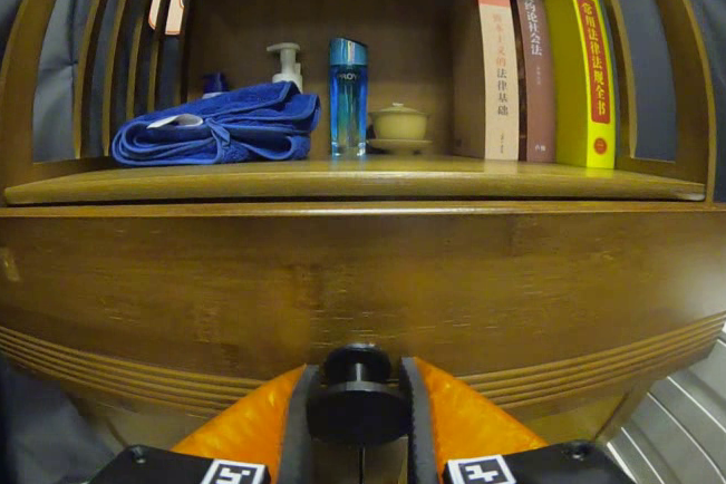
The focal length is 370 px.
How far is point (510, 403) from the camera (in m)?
0.159
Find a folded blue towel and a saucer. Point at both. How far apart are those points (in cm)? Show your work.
Folded blue towel: pixel (218, 127), depth ≈ 26.8 cm
Saucer: pixel (402, 147), depth ≈ 45.2 cm
Offset across the image ≈ 17.0 cm
Depth offset = 45.2 − 26.8 = 18.4 cm
Distance = √(offset across the image² + depth offset²) = √(17.0² + 18.4²) = 25.1 cm
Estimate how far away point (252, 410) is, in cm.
10.7
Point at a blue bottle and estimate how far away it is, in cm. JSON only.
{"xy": [348, 97], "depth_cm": 45.4}
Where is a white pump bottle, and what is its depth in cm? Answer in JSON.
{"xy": [286, 64], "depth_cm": 46.1}
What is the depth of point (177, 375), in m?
0.157
